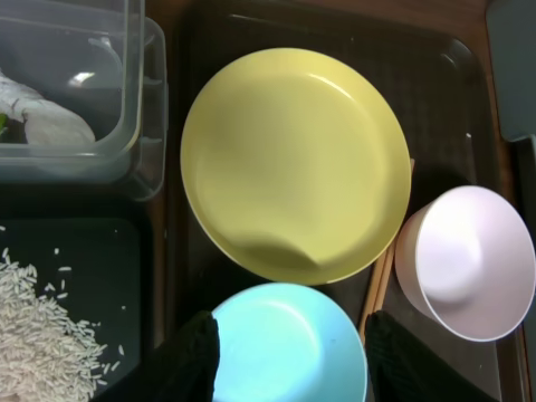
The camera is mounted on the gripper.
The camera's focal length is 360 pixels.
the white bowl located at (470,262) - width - 0.118 meters
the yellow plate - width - 0.185 meters
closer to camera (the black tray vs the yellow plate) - The black tray
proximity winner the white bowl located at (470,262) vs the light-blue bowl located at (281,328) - The light-blue bowl
